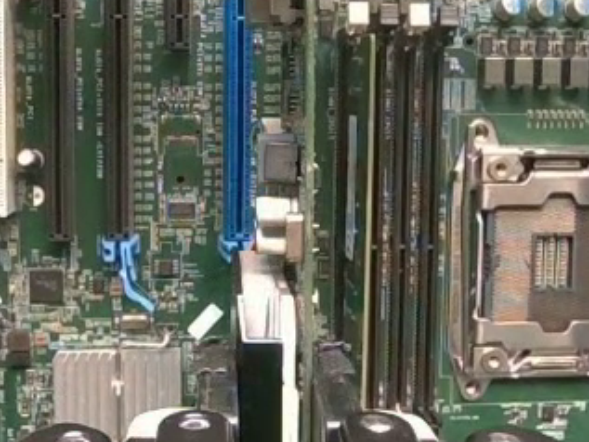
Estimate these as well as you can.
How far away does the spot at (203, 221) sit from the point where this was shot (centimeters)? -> Roughly 25.7 cm from the viewpoint.
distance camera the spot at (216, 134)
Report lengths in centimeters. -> I'd say 25.3 cm.
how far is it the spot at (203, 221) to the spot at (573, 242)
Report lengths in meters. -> The distance is about 0.135 m.
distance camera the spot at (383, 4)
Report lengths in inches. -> I'd estimate 9.3 in.
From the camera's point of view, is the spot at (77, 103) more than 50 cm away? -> No
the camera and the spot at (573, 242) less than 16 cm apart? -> No
